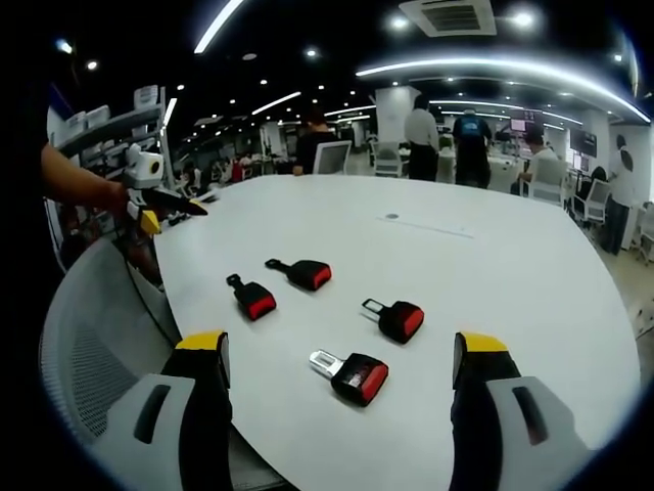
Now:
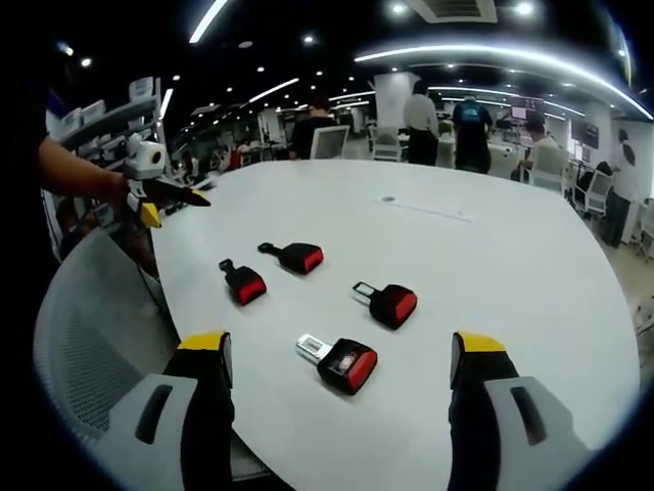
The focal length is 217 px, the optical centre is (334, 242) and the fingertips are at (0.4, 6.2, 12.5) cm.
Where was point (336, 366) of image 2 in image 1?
[350, 379]
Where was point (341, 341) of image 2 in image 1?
[354, 355]
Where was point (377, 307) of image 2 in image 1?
[386, 323]
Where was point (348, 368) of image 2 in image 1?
[362, 381]
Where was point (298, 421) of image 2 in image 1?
[313, 433]
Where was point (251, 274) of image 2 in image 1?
[261, 290]
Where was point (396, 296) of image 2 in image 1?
[404, 312]
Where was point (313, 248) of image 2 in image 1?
[321, 265]
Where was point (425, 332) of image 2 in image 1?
[432, 347]
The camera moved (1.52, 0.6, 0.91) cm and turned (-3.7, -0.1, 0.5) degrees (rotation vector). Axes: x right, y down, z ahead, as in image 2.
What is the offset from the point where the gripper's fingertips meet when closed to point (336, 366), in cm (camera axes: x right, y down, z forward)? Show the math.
Same point in image 1: (350, 379)
Lens distortion: too large to triangulate
Depth ~ 18.2 cm
Right of the camera ~ 0.2 cm
Down from the camera ~ 11.7 cm
Offset = (right, down, depth) - fingertips = (0.2, 11.7, 18.2) - (0.4, 6.2, 12.5) = (-0.2, 5.5, 5.7) cm
Between the fingers? no
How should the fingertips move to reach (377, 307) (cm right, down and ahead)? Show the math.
Same point in image 1: (386, 323)
Lens distortion: small
Corrected for the turn = (386, 323) rotated by (3.7, 0.1, -0.5) degrees = (386, 307)
Parallax in x = 386 - 377 = 9 px, too small to triangulate
Depth ~ 25.3 cm
Right of the camera ~ 5.3 cm
Down from the camera ~ 7.9 cm
Offset = (right, down, depth) - fingertips = (5.3, 7.9, 25.3) - (0.4, 6.2, 12.5) = (4.9, 1.7, 12.8) cm
Between the fingers? no
